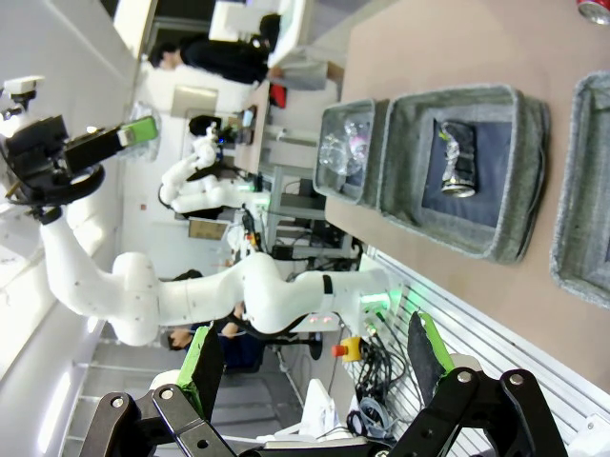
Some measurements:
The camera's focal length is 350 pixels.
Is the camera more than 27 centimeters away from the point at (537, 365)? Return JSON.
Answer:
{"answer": true}
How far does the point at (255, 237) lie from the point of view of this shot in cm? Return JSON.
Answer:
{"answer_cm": 231}
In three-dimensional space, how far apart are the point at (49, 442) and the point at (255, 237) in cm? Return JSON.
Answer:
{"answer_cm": 252}
